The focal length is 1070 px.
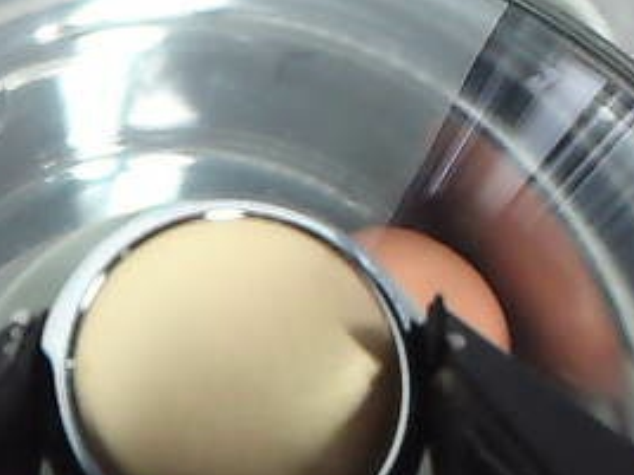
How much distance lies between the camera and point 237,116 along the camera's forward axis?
24.2cm

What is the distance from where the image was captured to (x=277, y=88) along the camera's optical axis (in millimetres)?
237

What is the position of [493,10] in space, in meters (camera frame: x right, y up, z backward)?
(0.036, 0.047, -0.221)

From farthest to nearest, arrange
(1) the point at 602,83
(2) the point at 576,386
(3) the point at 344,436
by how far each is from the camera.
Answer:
(2) the point at 576,386
(1) the point at 602,83
(3) the point at 344,436

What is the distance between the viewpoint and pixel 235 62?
0.231 meters

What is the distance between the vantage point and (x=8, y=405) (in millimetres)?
106

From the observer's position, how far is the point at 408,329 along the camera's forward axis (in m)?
0.123

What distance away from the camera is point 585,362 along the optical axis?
240 mm

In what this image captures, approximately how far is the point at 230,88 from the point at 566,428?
0.489 ft

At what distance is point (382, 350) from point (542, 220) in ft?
0.422

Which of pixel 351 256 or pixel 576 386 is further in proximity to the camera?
pixel 576 386

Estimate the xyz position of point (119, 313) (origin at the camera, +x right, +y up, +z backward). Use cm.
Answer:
(-2.1, -0.8, -11.7)

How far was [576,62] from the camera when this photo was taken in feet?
0.721

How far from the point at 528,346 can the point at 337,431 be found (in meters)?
0.147

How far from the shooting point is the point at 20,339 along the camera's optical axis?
0.119 m

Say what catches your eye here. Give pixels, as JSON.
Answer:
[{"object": "egg", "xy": [441, 282]}]
